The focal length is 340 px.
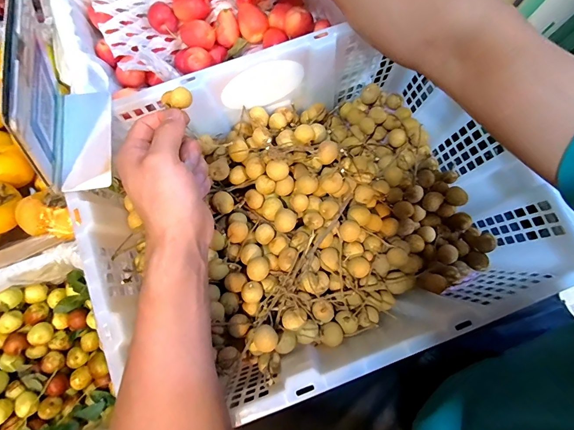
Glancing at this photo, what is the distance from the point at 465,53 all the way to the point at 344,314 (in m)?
0.29

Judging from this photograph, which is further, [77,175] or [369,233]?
[369,233]

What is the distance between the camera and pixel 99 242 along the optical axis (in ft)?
1.17

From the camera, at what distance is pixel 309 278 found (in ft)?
1.29

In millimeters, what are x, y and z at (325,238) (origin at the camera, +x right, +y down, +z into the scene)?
(48, 28, 422)

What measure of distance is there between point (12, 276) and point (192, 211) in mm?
413

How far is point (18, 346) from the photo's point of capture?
0.52 meters

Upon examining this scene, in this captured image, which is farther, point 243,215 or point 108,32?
point 108,32

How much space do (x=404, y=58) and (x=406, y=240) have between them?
22.8 centimetres

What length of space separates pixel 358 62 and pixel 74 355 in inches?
24.28

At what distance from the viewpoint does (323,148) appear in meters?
0.40

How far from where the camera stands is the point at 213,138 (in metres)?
0.45

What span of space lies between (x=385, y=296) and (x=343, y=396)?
0.19 metres

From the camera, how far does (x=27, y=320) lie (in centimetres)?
54.0

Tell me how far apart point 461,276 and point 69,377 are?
0.60 m

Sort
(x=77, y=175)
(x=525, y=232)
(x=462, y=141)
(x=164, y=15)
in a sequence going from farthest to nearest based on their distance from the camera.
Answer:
(x=164, y=15) > (x=462, y=141) > (x=525, y=232) > (x=77, y=175)

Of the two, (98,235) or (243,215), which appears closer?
(98,235)

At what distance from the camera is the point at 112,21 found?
483 millimetres

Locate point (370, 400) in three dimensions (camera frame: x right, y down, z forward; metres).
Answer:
(0.120, 0.267, 0.498)

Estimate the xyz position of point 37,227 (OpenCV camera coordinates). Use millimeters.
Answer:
(-317, 15, 436)

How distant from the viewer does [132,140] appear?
0.28m

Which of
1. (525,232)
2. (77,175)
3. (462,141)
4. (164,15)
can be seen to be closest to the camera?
(77,175)

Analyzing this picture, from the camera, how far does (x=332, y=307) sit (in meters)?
0.39
